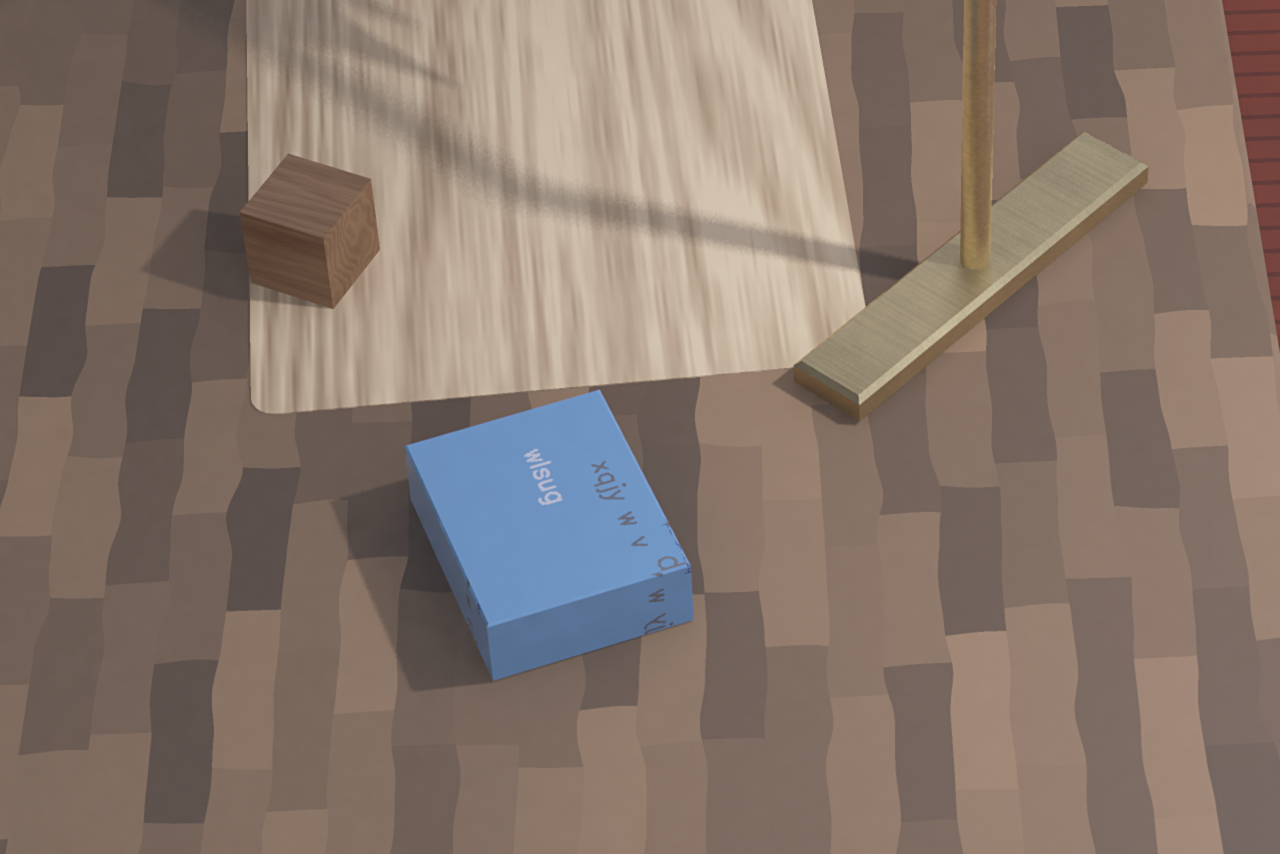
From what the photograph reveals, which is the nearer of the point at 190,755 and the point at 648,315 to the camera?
the point at 190,755

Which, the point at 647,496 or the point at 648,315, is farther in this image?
the point at 648,315

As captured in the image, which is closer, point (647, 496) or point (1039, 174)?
point (647, 496)

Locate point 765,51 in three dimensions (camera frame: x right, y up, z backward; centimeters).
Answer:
(4.8, 14.2, -147.4)

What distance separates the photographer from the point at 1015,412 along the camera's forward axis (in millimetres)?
1333

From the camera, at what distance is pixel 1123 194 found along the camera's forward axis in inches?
55.09

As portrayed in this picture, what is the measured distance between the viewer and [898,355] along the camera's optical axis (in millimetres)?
1338

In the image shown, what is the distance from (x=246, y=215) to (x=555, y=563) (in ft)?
0.655

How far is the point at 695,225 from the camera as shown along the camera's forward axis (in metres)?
1.407

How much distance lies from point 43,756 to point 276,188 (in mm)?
242

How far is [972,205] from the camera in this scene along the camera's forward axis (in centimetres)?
134.6

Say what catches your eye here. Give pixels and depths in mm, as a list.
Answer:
- box [548, 534]: 1265 mm

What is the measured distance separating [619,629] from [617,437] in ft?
0.231

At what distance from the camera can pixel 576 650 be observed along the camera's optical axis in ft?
4.138

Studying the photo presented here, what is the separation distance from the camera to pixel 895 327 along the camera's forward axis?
1348mm

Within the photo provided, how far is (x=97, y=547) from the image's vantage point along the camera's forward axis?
4.292 ft

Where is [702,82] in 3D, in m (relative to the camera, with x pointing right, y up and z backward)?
(0.024, 0.130, -1.463)

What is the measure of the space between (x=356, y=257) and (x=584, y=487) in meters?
0.160
